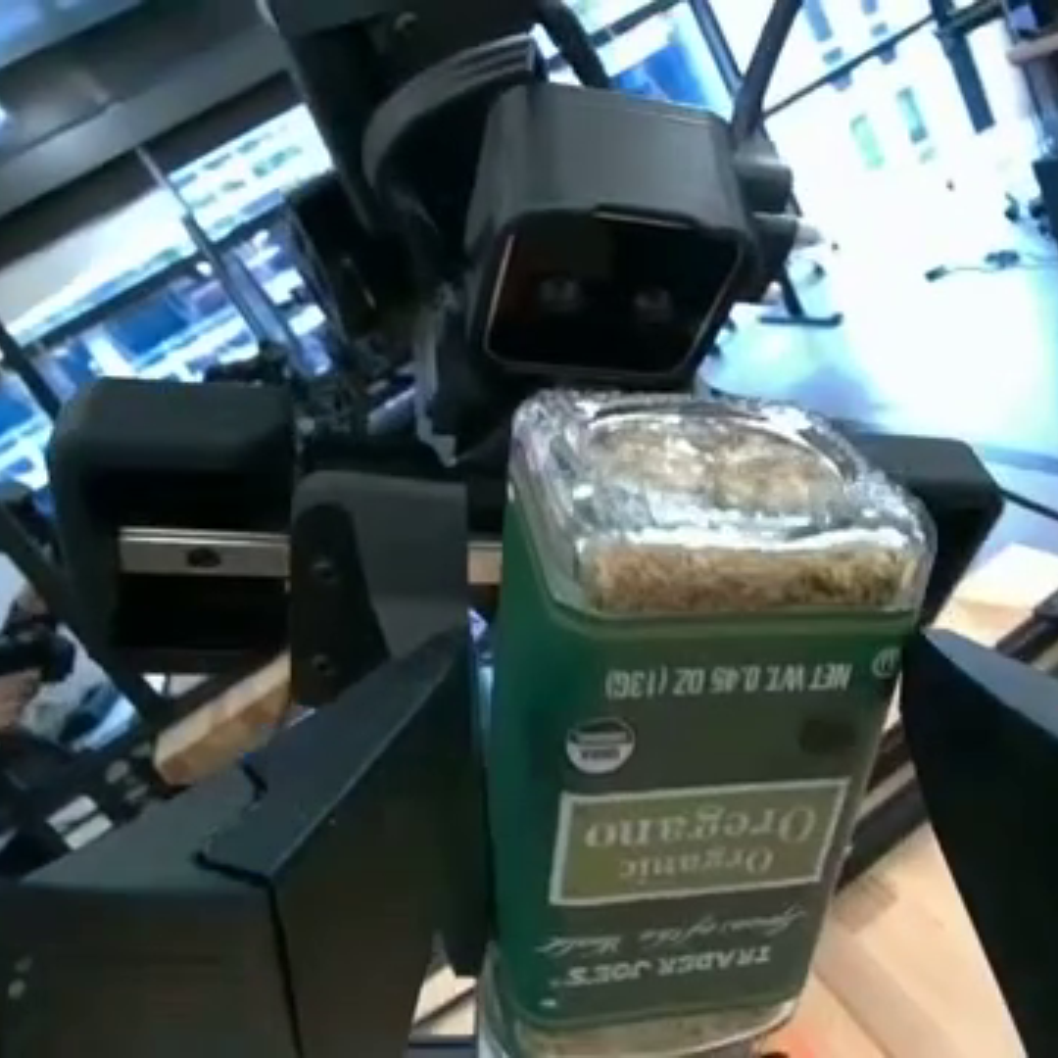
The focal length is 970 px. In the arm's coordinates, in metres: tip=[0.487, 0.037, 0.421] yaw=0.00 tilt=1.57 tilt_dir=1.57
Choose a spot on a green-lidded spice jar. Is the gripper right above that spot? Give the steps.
Green-lidded spice jar: at (715, 548)
Where the gripper would land: (709, 687)
Error right in the picture ≈ 0.010 m
Error up in the picture ≈ -0.009 m, ignoring height (the point only appears above the landing spot because of the viewpoint)
Picture right, in the arm's axes = (cos(yaw), sin(yaw)) = (cos(0.00), sin(0.00)) = (1.000, 0.000)
Picture up, in the arm's axes = (-sin(yaw), cos(yaw)) = (0.000, 1.000)
Move = error right × picture right + error up × picture up = 0.010 × (1.000, 0.000) + (-0.009) × (0.000, 1.000) = (0.010, -0.009) m
Goal = tip + move = (0.487, 0.037) + (0.010, -0.009) = (0.497, 0.028) m
Distance to move = √(0.010² + (-0.009)²) = 0.013 m
Lined up (within 0.02 m)? 0.013 < 0.02, so yes
